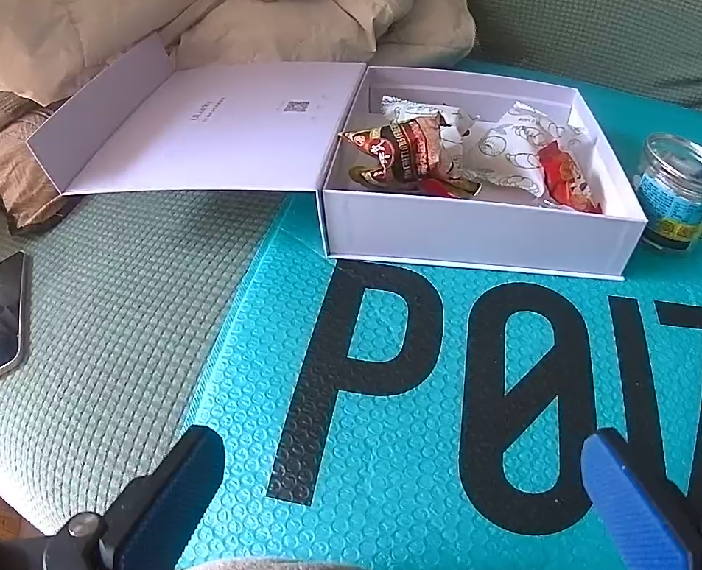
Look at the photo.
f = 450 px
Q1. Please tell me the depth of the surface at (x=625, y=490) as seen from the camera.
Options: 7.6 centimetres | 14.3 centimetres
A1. 7.6 centimetres

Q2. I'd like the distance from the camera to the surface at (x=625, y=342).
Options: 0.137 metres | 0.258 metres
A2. 0.258 metres

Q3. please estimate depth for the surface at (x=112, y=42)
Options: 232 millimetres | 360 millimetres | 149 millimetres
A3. 360 millimetres

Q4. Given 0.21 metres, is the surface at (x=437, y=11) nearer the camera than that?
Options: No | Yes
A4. No

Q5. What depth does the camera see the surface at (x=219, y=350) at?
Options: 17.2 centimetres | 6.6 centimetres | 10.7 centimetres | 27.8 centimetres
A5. 27.8 centimetres

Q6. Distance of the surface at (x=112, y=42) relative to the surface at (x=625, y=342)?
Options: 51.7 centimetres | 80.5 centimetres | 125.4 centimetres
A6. 51.7 centimetres

